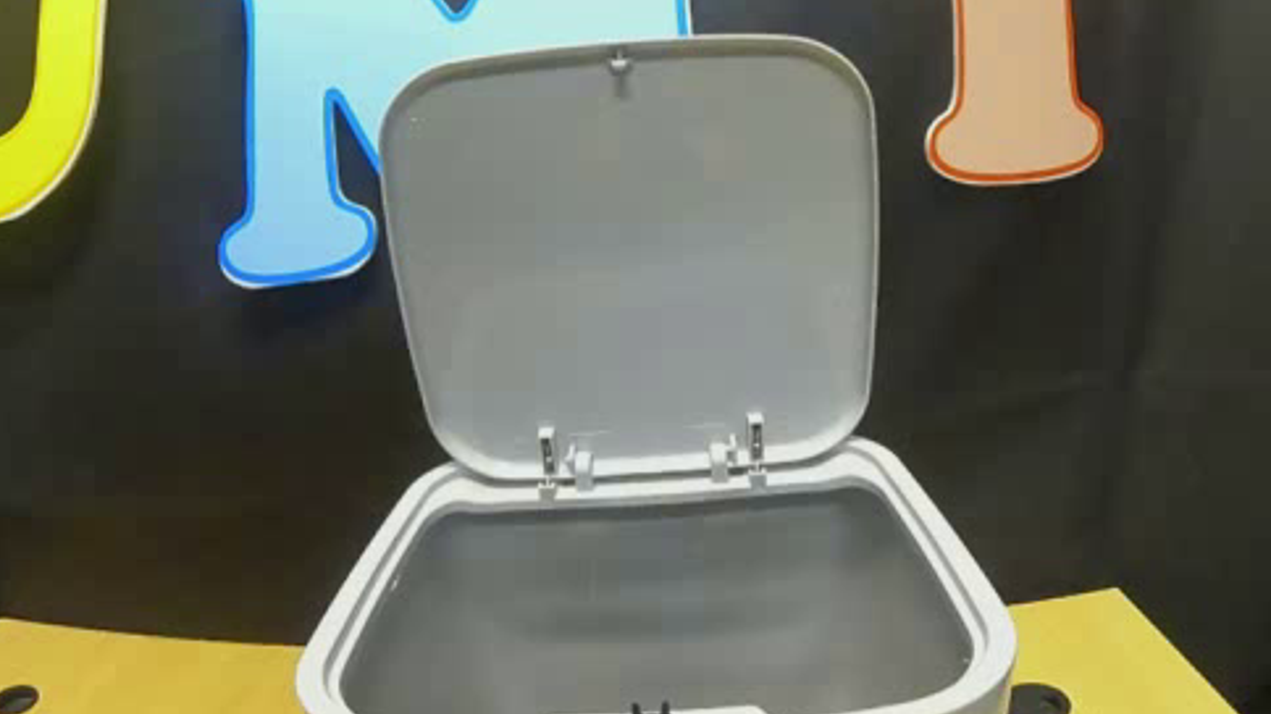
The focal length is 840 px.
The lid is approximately 19.2 cm in width.
